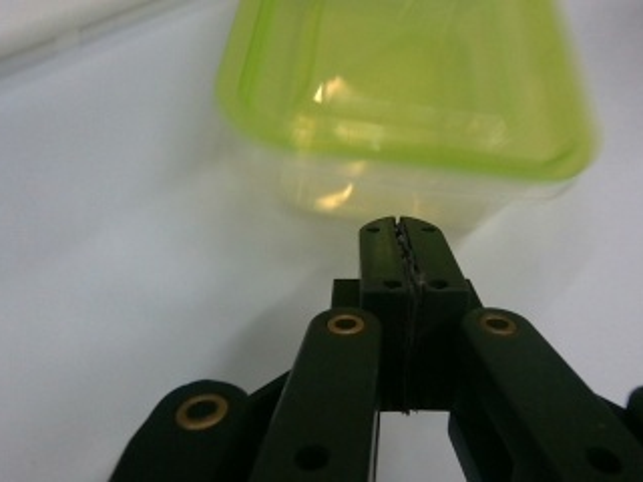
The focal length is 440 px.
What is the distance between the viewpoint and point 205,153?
173 millimetres

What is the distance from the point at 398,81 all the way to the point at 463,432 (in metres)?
0.167

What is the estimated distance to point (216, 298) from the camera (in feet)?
0.475

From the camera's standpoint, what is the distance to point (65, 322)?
138 millimetres

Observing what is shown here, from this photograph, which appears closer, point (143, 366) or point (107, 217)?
point (143, 366)

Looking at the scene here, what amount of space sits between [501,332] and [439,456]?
0.240 ft

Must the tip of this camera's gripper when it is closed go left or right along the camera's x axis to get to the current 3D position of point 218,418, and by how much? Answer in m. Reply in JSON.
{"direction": "left", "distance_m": 0.032}

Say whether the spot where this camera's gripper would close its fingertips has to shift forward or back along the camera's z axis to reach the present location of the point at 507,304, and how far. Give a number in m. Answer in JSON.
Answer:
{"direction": "forward", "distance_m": 0.038}

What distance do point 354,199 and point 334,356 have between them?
0.328ft

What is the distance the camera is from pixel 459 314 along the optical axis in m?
0.077

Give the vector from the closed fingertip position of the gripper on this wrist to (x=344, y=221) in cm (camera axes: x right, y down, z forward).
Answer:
(-1.0, -1.5, 5.0)

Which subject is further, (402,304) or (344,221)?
(344,221)

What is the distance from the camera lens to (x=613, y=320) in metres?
0.149

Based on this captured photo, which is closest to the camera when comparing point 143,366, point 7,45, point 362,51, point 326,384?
point 326,384

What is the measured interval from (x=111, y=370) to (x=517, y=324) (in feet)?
0.376

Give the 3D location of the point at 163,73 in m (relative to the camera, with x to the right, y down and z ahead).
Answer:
(-0.067, -0.072, 0.192)

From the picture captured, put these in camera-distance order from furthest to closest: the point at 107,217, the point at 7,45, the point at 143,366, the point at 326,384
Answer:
1. the point at 7,45
2. the point at 107,217
3. the point at 143,366
4. the point at 326,384

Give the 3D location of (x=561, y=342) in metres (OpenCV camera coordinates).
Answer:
(0.083, 0.035, 0.144)

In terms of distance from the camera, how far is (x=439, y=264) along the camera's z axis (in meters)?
0.085

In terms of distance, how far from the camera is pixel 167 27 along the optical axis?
207 millimetres

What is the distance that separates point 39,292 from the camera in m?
0.142

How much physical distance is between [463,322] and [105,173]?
14.4 cm

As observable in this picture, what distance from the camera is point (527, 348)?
0.065 metres

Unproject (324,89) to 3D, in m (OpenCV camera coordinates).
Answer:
(0.002, -0.067, 0.194)

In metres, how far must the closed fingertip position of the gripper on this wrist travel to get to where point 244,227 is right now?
0.066

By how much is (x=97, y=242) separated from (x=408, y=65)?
0.154 meters

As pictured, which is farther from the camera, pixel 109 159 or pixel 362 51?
pixel 362 51
